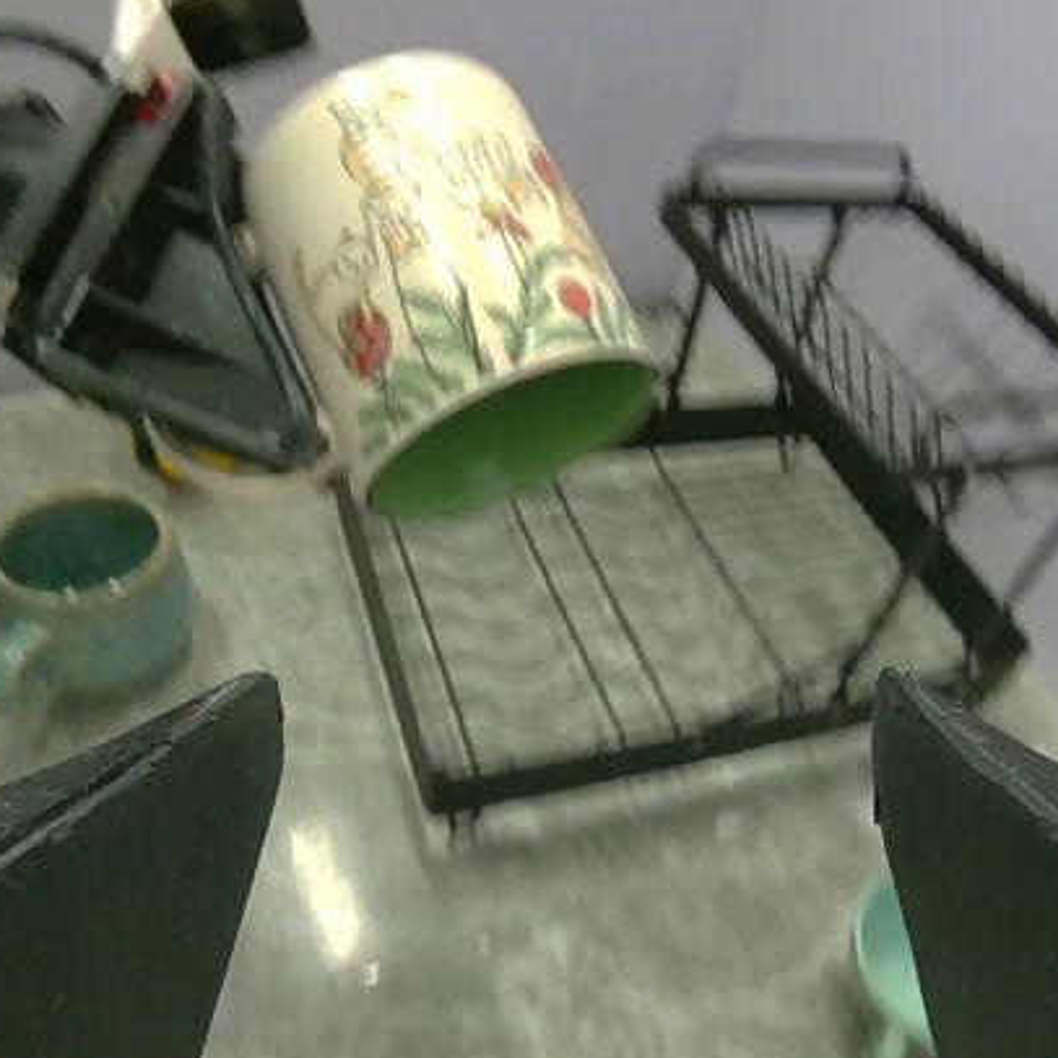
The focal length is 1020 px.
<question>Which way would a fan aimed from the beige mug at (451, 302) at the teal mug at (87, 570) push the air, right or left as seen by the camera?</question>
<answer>left</answer>
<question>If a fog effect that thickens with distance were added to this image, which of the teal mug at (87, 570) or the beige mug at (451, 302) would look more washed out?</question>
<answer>the teal mug</answer>
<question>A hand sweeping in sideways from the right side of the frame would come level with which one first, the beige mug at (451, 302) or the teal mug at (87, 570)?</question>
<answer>the beige mug</answer>
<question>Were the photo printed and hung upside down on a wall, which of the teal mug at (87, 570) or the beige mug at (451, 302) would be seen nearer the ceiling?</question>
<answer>the teal mug</answer>
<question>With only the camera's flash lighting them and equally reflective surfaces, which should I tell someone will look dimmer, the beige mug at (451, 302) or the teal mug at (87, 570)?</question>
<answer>the teal mug</answer>
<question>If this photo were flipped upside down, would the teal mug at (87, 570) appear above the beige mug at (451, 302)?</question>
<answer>yes</answer>
